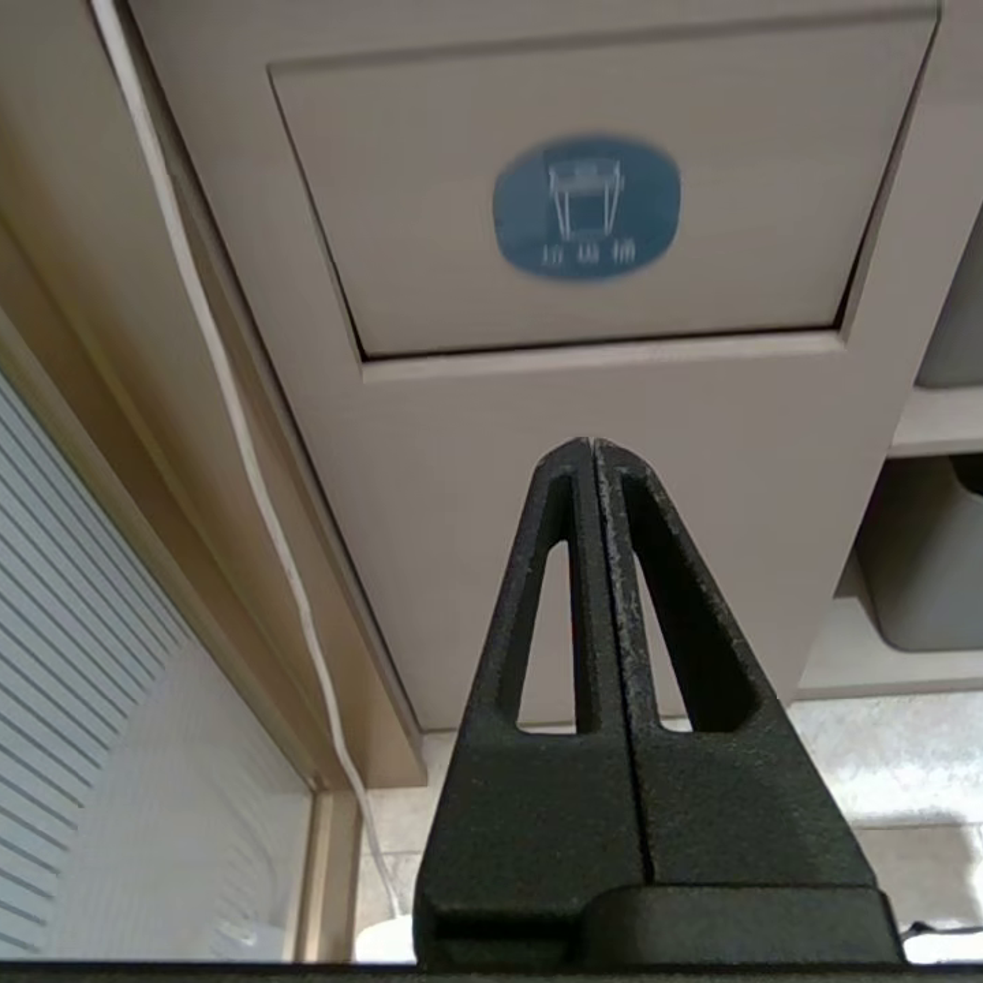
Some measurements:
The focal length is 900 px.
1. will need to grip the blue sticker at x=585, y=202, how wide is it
It measures about 10.1 cm.
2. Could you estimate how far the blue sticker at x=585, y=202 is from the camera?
Its depth is about 47.5 cm.
